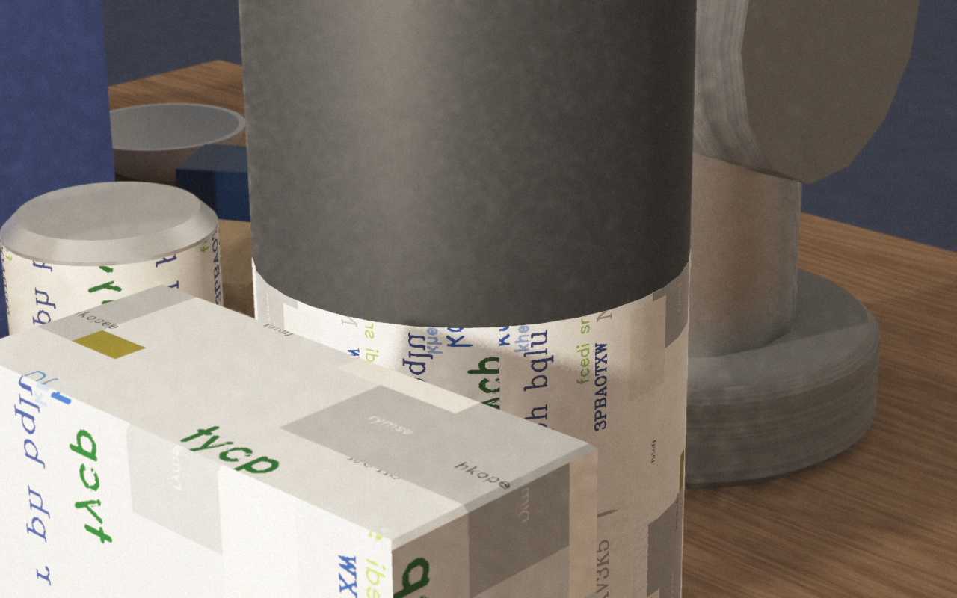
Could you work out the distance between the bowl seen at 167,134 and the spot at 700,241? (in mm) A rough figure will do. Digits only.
416

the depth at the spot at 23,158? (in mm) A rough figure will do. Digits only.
715

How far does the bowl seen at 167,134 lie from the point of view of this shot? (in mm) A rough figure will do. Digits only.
1007

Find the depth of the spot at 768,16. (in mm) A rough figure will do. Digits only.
606

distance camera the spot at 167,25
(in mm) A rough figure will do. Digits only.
5067

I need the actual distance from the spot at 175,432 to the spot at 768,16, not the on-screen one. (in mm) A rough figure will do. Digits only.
370

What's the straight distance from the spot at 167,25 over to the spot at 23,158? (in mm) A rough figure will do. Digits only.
4437

